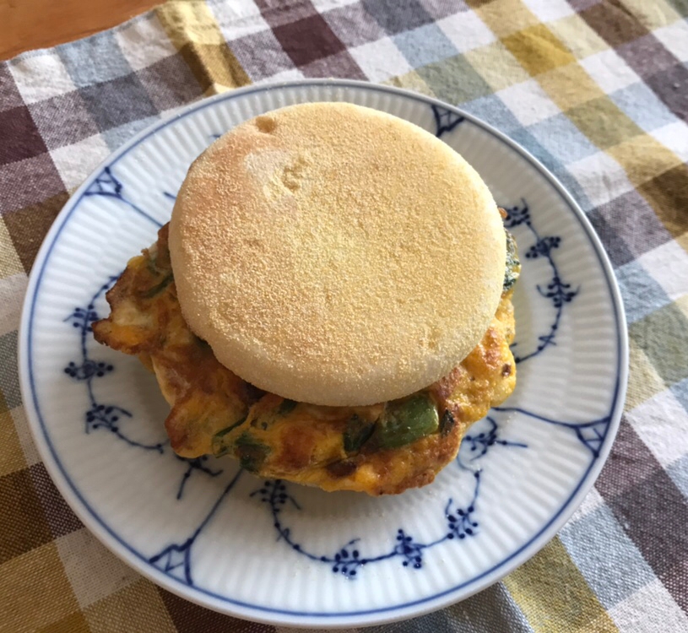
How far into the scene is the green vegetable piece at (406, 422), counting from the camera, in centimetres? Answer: 26.7
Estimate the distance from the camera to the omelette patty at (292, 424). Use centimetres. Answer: 26.5
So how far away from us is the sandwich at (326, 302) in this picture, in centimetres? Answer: 25.7
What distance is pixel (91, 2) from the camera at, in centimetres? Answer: 39.4
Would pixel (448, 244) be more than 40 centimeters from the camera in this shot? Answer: No
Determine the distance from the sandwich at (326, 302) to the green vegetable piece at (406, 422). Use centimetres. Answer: 4.1
